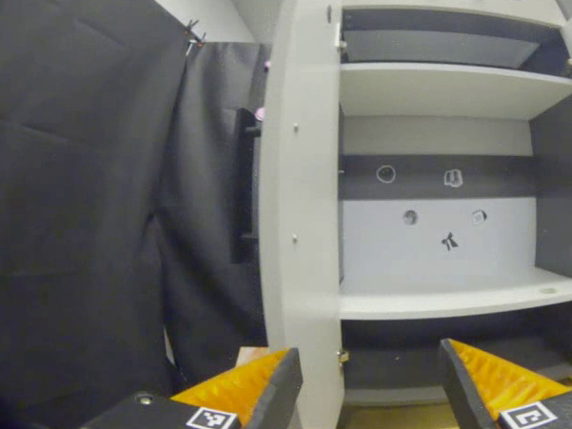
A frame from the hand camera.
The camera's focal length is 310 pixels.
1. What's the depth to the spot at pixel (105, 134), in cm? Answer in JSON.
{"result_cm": 82.1}
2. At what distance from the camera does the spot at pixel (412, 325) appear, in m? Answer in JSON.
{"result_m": 0.653}
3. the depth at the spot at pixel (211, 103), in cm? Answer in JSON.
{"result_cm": 111.2}
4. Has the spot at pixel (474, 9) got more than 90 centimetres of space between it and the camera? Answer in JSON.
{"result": false}
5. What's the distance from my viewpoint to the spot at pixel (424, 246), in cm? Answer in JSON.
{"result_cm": 68.0}
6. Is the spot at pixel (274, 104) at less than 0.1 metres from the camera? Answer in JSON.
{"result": false}
